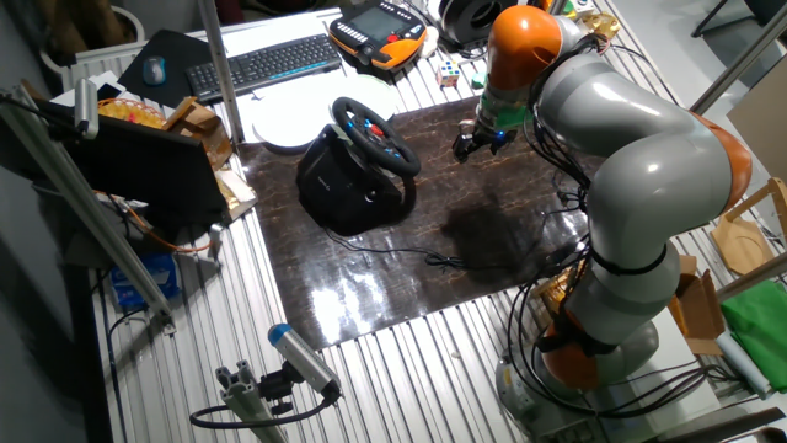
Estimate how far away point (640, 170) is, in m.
0.705
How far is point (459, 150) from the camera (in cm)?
125.8
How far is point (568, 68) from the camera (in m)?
0.867
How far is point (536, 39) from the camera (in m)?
0.945
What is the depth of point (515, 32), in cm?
94.8
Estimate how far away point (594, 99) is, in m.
0.822
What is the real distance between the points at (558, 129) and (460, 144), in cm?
39.2
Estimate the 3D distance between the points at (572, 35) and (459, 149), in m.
0.353
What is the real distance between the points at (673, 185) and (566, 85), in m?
0.246
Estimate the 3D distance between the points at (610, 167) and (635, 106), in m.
0.134
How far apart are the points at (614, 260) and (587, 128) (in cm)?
19.9
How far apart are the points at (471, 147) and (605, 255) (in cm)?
53.1
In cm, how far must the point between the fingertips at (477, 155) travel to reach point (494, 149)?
4.4
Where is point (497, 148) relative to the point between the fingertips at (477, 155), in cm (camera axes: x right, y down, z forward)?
4.5, -1.6, -1.4
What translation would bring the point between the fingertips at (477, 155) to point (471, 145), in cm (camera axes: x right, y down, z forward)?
-2.4, -1.4, -6.9
